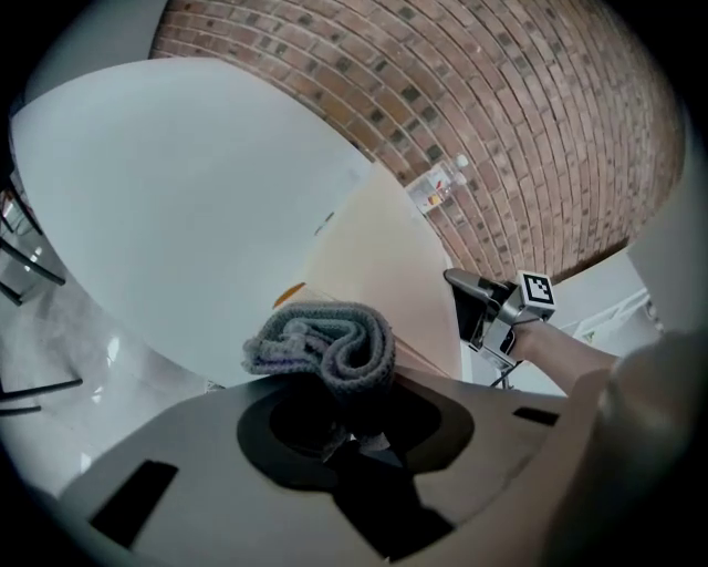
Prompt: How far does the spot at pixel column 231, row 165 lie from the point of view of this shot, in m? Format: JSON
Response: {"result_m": 0.146}

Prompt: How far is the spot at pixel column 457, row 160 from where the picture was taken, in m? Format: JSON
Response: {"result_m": 0.359}

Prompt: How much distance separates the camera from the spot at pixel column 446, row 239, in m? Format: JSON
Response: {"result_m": 0.652}

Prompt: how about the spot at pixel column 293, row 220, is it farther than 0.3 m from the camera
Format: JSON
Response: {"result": false}

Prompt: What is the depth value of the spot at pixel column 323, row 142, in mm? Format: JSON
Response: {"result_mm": 318}

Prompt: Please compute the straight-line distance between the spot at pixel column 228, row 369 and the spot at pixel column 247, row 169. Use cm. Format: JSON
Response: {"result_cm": 21.2}

